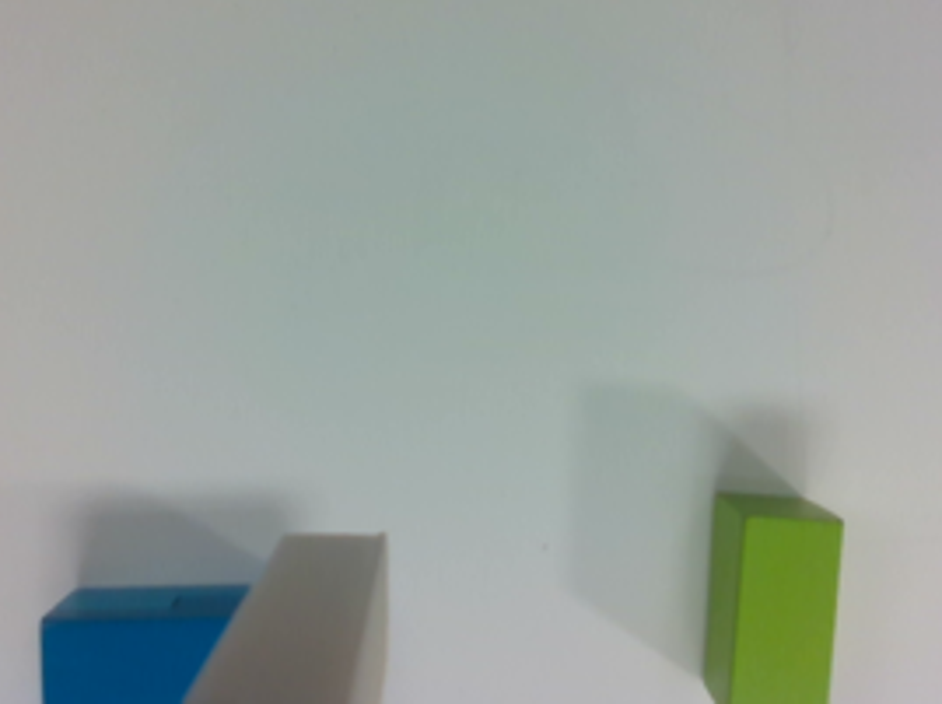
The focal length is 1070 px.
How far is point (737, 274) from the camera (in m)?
0.329
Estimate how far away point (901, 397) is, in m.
0.330
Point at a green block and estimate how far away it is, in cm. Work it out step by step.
Pixel: (775, 544)
Opposite edges: (712, 597), (834, 604)
Apparent size = √((834 − 712)² + (604 − 597)²) = 122 px
Physical size ≈ 3.5 cm
Distance from the camera = focal length × physical size ÷ apparent size = 1070 × 3.5 ÷ 122 = 30.7 cm
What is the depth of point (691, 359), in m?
0.330
